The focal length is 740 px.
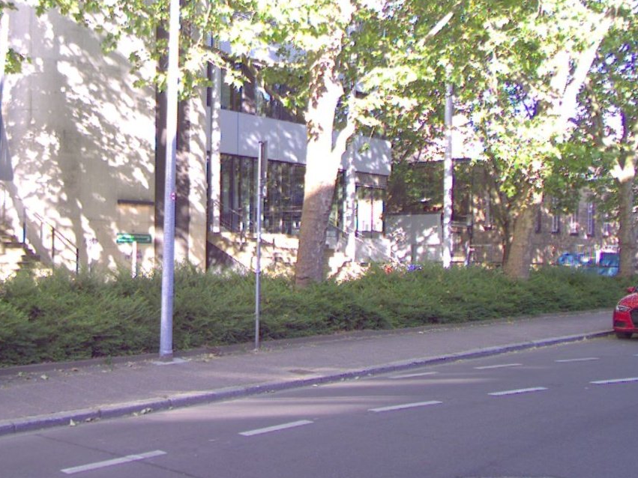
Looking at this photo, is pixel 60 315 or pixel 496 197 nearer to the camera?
pixel 60 315

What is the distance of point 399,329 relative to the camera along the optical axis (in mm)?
15337

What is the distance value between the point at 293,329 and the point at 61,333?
15.0 ft

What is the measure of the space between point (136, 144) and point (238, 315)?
9.55 m

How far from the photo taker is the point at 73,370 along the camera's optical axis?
29.4 ft

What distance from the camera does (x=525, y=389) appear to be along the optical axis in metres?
9.48

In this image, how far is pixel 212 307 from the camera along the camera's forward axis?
38.5ft

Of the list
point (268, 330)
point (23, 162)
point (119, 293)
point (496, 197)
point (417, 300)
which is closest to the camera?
point (119, 293)

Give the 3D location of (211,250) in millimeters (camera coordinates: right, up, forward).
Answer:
(-3385, -348, 23533)

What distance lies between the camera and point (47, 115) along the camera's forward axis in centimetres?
1807

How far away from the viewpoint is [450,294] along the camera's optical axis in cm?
1803

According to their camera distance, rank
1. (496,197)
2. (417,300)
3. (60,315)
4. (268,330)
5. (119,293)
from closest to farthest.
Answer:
(60,315) < (119,293) < (268,330) < (417,300) < (496,197)

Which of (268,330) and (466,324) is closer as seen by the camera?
(268,330)

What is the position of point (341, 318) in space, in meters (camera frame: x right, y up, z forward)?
(0.37, -1.40, 14.00)

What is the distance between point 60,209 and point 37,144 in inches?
65.6

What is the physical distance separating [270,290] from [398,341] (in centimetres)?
242

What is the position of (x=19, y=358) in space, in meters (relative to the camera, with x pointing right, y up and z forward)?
(-3.70, -1.44, 8.73)

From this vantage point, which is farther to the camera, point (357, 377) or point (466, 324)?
point (466, 324)

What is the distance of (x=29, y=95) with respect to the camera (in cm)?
1799

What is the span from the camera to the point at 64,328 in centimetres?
955

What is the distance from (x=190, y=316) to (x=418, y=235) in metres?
37.9

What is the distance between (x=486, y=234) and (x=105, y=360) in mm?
45407

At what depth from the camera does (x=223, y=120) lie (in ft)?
97.2
